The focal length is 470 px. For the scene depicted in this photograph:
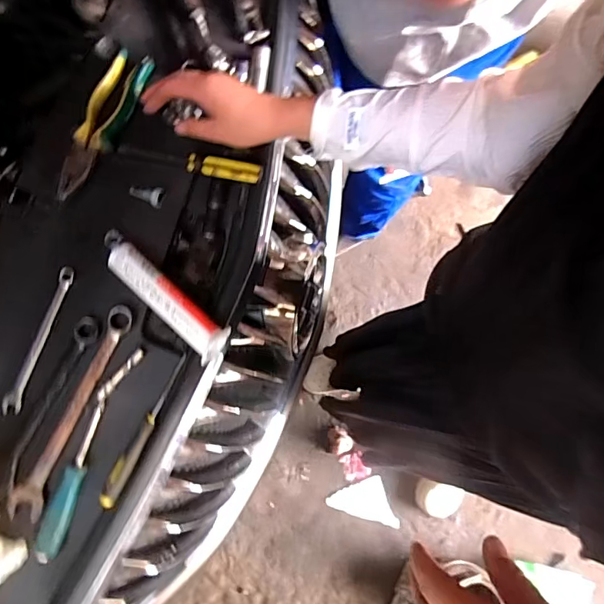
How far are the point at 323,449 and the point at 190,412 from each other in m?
0.950

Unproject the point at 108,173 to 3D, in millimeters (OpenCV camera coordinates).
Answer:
(-220, -147, 506)

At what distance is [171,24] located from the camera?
541 millimetres

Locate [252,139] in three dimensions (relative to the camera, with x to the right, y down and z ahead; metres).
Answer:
(-0.052, -0.168, 0.469)

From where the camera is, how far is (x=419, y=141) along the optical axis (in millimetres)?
439

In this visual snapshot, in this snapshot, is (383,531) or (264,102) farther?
(383,531)

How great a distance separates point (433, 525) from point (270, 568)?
461 mm

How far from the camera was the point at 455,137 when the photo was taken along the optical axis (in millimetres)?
425

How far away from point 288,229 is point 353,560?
3.646ft

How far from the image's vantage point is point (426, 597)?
1.009ft

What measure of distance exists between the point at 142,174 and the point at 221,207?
0.314 ft

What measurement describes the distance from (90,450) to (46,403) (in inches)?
2.64

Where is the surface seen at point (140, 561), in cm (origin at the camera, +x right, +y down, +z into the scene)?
(-17.2, 27.2, 49.6)

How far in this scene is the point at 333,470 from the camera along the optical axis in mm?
1369

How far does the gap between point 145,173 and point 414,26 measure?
0.383m

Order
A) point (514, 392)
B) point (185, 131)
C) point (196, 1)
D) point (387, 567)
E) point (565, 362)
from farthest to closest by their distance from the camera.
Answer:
point (387, 567), point (196, 1), point (185, 131), point (514, 392), point (565, 362)

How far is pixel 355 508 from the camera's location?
1354 mm

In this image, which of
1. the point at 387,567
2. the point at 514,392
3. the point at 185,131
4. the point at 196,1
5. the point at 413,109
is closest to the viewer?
the point at 514,392

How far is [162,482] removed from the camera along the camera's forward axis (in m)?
0.493

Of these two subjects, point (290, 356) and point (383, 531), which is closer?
point (290, 356)

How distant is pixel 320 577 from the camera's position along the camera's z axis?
132.1cm

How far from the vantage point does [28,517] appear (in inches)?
17.65

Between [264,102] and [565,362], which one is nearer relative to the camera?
[565,362]
